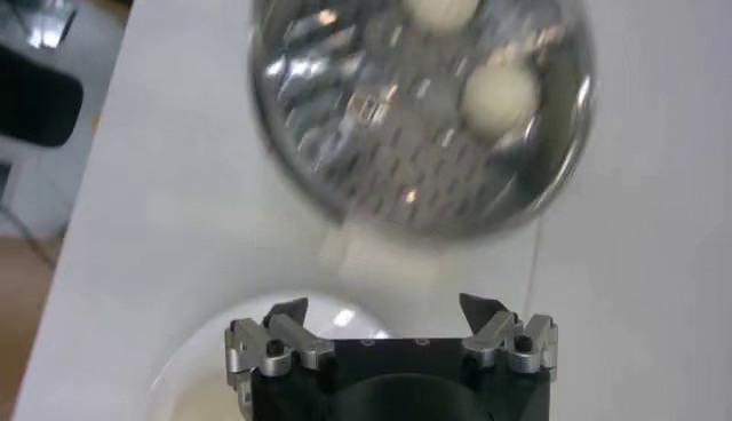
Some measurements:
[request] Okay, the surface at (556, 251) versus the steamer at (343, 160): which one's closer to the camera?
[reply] The steamer at (343, 160), I think.
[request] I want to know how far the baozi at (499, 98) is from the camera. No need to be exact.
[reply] Around 0.35 meters.
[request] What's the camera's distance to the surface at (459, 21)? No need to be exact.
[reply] It's 0.37 meters away.
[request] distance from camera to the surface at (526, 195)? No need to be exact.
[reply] 0.34 meters from the camera.
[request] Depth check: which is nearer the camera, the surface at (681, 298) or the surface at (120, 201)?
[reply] The closer one is the surface at (120, 201).
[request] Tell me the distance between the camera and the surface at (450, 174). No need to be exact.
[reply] It's about 0.36 meters away.
